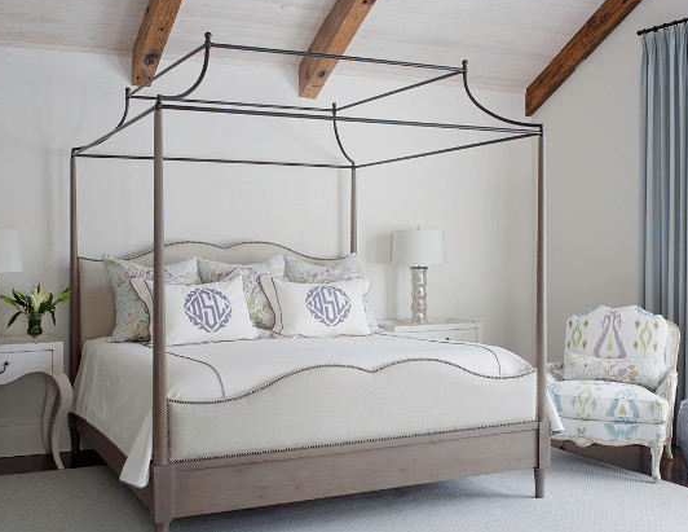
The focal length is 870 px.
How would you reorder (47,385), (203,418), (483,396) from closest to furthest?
(203,418), (483,396), (47,385)

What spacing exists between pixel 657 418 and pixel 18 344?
123 inches

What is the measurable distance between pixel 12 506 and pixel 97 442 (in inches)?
19.4

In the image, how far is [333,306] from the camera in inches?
182

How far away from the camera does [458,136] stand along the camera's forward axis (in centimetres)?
600

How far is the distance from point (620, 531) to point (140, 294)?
2.46 meters

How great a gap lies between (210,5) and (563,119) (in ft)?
8.44

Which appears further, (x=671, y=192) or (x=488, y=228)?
(x=488, y=228)

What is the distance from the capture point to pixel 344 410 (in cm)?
351

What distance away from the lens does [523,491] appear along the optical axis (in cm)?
406

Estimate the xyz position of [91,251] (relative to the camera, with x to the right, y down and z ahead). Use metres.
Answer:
(-1.42, -0.08, 4.89)

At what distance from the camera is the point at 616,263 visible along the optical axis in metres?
5.55

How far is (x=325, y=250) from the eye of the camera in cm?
557

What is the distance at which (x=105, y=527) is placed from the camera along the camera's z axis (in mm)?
3508

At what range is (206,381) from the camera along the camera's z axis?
3.34 m

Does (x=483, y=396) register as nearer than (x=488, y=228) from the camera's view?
Yes

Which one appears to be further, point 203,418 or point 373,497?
point 373,497

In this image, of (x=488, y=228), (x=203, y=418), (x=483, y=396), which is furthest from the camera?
(x=488, y=228)

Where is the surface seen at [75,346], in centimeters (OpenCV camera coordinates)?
(-146, 44, 474)

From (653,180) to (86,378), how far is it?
337 cm

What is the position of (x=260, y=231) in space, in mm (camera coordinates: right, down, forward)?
(-512, -214, 5347)

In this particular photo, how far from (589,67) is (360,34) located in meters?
1.58

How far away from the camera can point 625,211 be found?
18.0 ft
